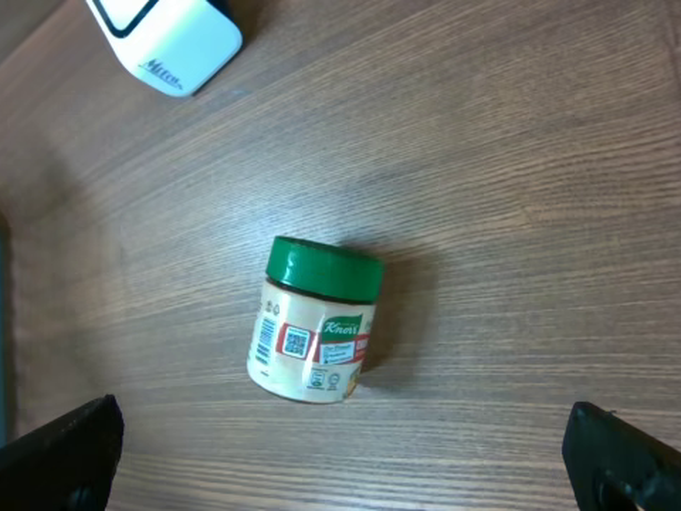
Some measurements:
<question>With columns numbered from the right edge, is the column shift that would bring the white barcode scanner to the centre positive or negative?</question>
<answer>negative</answer>
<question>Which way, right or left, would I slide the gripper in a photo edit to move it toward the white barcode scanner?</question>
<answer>left</answer>
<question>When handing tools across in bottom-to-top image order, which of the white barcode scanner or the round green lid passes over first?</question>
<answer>the round green lid</answer>
